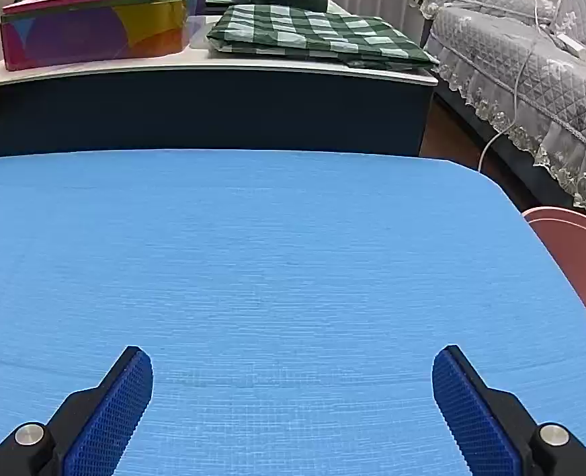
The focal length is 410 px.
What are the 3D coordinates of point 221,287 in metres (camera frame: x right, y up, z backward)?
(-0.052, -0.036, -0.295)

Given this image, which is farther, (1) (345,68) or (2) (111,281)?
(1) (345,68)

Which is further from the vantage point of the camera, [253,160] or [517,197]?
[517,197]

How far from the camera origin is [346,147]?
468mm

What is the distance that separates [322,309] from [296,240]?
0.077 metres

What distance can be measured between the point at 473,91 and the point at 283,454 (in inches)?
53.54

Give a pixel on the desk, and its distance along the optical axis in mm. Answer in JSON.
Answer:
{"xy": [267, 273], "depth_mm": 311}

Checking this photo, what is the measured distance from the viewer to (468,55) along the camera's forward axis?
1.269 metres

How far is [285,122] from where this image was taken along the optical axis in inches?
17.43

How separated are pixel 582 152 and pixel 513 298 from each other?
2.252 feet

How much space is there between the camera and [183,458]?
0.636 feet

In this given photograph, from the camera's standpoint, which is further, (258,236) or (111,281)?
(258,236)

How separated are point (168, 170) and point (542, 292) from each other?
38.1cm

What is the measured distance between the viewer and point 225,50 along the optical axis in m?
0.412

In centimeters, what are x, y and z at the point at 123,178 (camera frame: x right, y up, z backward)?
(-17.4, 6.1, -39.8)

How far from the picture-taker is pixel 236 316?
0.902 feet

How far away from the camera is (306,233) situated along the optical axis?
1.152 ft

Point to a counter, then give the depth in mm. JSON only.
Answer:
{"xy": [193, 71], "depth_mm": 402}

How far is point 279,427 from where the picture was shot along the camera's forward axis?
214 millimetres
